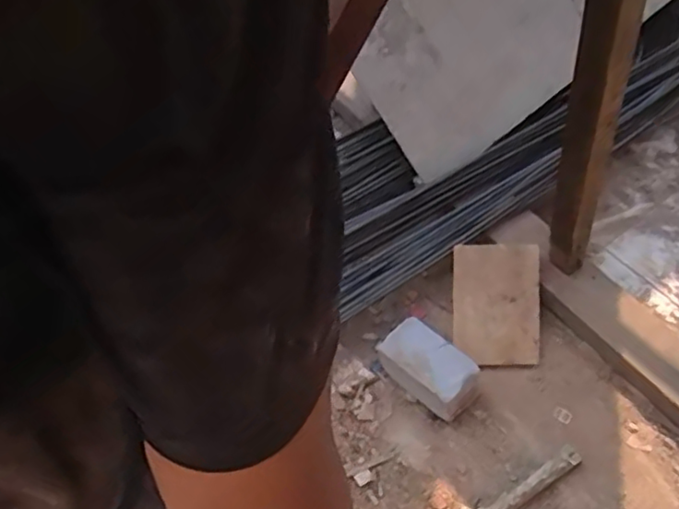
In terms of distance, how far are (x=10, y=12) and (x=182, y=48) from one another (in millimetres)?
32

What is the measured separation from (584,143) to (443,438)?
59.2cm

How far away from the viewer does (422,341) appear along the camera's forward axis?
1.227m

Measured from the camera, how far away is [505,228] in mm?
1422

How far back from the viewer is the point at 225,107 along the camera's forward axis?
16.5 centimetres

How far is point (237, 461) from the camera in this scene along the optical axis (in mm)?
225

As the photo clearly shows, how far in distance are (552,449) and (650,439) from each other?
0.623 feet

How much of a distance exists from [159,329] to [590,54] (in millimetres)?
848

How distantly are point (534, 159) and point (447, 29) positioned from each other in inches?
14.05

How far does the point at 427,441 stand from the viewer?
3.910 ft

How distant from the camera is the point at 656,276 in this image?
1299 mm

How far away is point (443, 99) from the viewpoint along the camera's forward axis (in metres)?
1.312

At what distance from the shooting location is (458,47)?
49.17 inches

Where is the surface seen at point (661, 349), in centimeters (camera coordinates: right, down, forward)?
(61.8, 17.9, 115.4)

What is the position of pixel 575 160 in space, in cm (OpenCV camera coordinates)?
(38.7, -15.1, 103.7)

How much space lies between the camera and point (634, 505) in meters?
1.036

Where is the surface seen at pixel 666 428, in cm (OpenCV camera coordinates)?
(61.2, 32.3, 110.6)
